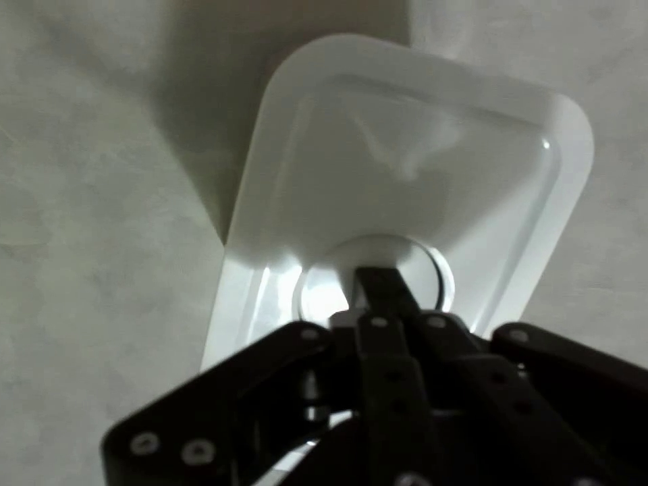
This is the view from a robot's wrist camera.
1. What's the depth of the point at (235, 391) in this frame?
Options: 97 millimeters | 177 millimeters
97 millimeters
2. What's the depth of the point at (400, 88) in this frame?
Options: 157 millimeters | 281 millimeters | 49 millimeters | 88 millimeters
157 millimeters
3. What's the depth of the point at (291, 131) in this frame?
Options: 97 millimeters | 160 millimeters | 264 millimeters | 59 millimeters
160 millimeters
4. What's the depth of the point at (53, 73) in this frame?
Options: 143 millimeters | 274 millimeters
274 millimeters
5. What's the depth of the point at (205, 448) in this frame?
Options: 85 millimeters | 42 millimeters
85 millimeters
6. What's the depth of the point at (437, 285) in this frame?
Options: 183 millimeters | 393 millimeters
183 millimeters
